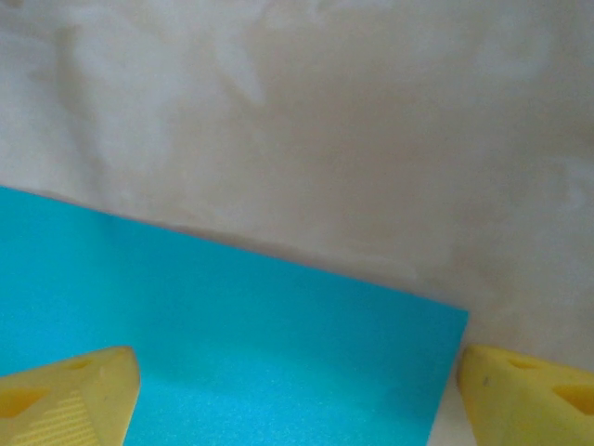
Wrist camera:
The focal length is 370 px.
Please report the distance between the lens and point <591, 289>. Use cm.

about 8.7 centimeters

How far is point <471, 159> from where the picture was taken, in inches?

about 3.4 inches

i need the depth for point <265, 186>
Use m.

about 0.093 meters

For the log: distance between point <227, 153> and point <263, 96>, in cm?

about 1.7 centimeters

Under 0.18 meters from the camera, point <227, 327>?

yep

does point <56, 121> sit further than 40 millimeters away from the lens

yep

